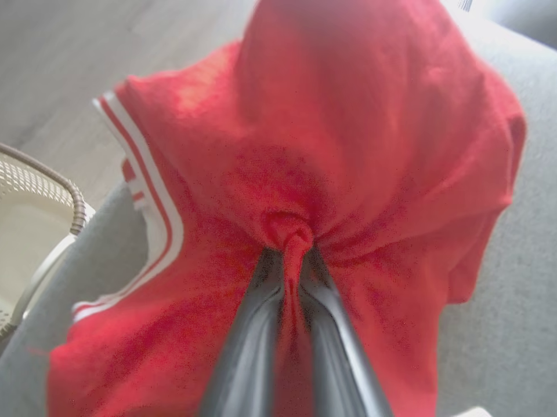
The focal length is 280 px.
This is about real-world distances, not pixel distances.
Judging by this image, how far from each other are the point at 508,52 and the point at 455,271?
0.161 m

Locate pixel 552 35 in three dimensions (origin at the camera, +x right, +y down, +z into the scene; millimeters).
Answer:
(327, -209, 316)

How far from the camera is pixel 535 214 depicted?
0.128 m

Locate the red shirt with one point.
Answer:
[353,114]

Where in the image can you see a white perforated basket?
(71,190)

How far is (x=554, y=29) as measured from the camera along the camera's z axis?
1.026 feet

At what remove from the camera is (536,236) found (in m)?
0.124

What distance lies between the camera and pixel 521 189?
0.439ft

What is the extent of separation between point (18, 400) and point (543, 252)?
24.8 centimetres

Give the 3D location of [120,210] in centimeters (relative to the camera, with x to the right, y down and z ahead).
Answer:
(-8.4, 0.1, 15.4)

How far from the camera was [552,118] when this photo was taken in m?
0.152

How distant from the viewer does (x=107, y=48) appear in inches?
28.37

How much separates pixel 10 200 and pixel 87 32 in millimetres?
493

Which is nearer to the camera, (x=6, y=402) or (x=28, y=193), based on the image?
(x=6, y=402)

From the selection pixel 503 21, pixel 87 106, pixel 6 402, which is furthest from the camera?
pixel 87 106

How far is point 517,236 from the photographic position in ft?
0.408

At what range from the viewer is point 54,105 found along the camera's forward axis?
2.158 ft

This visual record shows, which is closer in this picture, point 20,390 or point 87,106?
point 20,390

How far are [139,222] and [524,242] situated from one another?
187 millimetres
